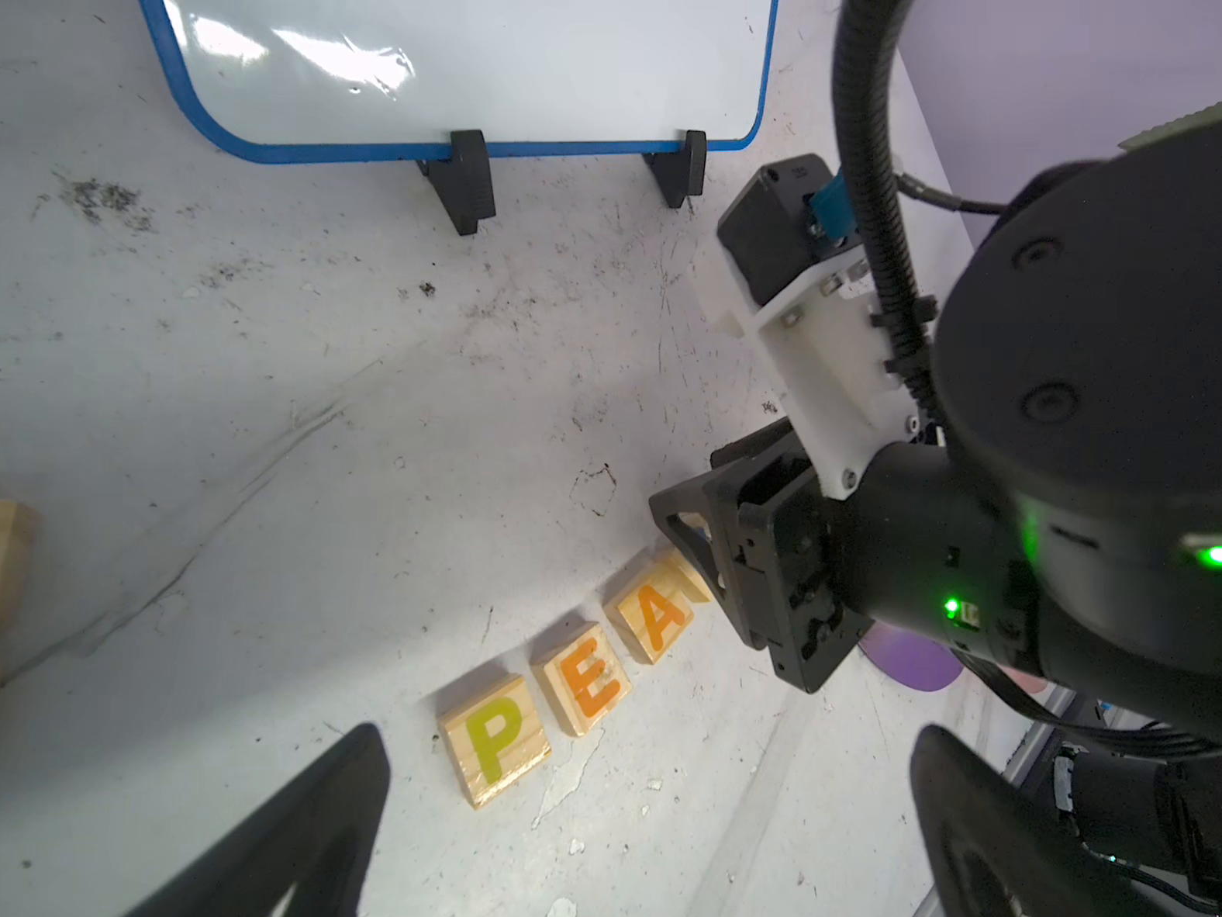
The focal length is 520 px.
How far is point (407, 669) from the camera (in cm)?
18.5
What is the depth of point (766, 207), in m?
0.154
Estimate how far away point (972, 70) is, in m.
0.605
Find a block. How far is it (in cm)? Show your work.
Position in the image: (495, 728)
Endpoints: (472, 699), (519, 777)
Size in the image = √((519 - 472)² + (777 - 699)²) = 91 px
Physical size ≈ 3.1 cm
Depth = focal length · physical size / size in the image = 520 · 3.1 / 91 = 17.7 cm
